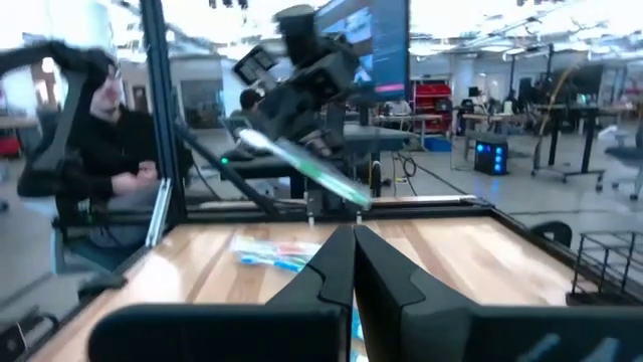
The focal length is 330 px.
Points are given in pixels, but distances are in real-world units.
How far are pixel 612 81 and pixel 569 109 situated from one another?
759mm

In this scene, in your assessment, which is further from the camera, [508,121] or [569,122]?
[508,121]

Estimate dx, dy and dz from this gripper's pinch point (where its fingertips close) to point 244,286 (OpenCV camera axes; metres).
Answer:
(-0.126, 0.138, 0.381)

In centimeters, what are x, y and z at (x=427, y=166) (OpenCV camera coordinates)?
(168.8, -24.5, 521.9)

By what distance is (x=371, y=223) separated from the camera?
0.733m

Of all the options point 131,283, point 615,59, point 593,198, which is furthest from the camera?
point 615,59

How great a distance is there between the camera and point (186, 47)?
4537 mm

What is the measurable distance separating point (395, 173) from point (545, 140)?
86.72 inches

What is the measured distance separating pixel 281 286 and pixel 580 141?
18.841 feet

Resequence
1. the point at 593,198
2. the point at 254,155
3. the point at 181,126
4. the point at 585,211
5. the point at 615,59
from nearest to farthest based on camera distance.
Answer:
the point at 181,126 < the point at 254,155 < the point at 585,211 < the point at 593,198 < the point at 615,59

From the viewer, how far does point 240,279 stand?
510mm

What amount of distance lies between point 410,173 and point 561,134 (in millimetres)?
2342

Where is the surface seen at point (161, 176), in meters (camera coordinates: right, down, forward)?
(-0.354, -0.012, 0.722)

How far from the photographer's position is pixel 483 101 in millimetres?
4909

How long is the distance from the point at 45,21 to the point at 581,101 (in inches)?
245.75

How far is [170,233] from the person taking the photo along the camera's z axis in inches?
27.31

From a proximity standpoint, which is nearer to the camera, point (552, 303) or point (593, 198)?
point (552, 303)

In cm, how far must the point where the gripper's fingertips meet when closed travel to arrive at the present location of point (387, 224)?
63.5

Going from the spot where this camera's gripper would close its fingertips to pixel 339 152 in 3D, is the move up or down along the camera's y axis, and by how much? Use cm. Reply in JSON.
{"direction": "up", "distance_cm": 6.0}

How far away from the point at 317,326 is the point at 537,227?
70.7cm

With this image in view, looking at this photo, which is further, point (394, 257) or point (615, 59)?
point (615, 59)

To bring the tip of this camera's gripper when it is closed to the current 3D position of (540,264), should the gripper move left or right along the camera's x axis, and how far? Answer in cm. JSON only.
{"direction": "right", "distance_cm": 35.0}

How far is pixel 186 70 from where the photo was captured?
14.442 ft

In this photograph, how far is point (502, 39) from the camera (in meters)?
4.667

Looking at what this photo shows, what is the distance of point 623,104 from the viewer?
4291 mm

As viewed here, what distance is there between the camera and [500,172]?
15.536 feet

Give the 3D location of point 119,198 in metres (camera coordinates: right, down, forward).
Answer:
(-0.495, 0.041, 0.796)
